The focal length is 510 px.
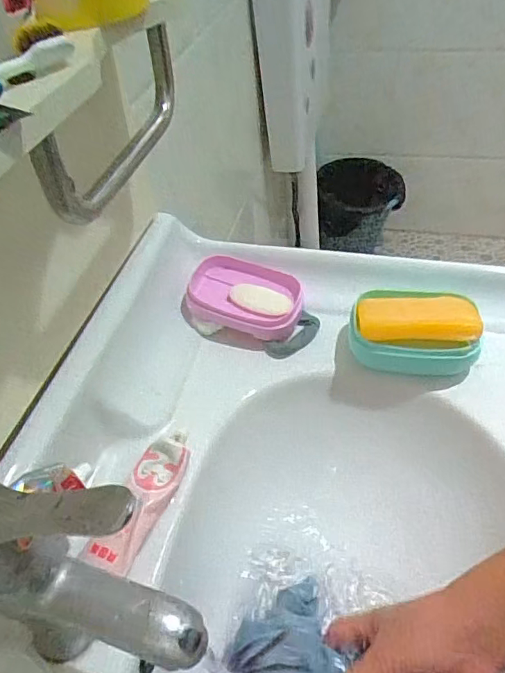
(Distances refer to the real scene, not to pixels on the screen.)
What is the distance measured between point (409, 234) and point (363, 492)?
53.58 inches

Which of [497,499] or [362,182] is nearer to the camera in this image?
[497,499]

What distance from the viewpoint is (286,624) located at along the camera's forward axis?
40.2 centimetres

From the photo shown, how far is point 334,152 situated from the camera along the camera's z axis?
1597 mm

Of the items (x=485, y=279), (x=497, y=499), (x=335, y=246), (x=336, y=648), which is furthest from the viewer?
(x=335, y=246)

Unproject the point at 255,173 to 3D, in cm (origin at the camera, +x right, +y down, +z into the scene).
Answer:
(0.7, -34.9, 108.8)

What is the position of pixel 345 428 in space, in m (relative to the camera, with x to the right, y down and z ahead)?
(0.092, 0.091, 0.504)

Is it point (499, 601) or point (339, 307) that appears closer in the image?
point (499, 601)

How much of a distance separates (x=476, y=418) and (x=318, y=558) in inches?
7.93

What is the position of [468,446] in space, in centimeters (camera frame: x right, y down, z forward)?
(20.4, 10.4, 48.0)

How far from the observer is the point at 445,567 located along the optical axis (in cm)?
46.6

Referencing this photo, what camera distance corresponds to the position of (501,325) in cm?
51.4

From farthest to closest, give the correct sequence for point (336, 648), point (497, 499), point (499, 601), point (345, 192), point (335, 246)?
point (335, 246), point (345, 192), point (497, 499), point (336, 648), point (499, 601)

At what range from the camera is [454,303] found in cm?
47.8

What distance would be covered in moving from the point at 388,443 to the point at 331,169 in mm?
1161

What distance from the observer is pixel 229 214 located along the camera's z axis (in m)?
1.186

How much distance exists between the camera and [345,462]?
0.503 m

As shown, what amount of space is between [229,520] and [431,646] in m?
0.214

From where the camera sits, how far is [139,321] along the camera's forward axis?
51.0 centimetres

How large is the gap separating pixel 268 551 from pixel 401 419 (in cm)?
18.1

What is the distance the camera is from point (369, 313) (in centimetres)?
48.6

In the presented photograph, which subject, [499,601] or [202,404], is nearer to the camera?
[499,601]

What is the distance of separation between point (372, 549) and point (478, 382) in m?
0.191
